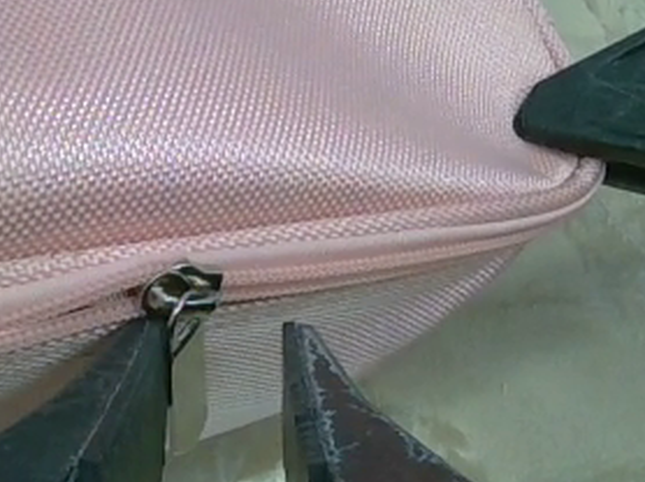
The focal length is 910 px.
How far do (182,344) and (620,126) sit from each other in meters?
0.108

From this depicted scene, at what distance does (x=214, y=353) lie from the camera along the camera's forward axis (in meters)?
0.159

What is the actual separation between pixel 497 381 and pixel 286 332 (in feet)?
0.485

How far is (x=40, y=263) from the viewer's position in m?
0.127

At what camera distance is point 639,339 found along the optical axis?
1.002ft

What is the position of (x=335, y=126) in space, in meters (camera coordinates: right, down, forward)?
(0.002, -0.020, 0.159)

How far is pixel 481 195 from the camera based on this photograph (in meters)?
0.173

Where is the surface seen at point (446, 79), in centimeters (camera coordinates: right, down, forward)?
(2.5, -3.3, 18.7)

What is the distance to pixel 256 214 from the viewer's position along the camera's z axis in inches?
5.75

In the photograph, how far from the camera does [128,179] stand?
5.20 inches

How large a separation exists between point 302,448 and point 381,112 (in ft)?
0.288

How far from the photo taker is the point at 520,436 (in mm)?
267

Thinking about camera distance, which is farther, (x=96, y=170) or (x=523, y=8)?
(x=523, y=8)

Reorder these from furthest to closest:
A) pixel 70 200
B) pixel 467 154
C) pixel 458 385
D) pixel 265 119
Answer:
pixel 458 385, pixel 467 154, pixel 265 119, pixel 70 200

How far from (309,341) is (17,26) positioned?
0.068m

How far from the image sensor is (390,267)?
0.164 metres

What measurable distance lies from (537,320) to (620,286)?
42 mm

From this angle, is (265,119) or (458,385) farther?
(458,385)

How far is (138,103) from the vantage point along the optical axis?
14.1 cm

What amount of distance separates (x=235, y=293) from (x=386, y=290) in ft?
0.125

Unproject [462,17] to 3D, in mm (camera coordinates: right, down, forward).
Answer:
(31, -49, 198)

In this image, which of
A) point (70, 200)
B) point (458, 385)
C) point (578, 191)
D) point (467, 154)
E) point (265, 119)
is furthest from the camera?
point (458, 385)

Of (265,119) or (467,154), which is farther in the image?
(467,154)
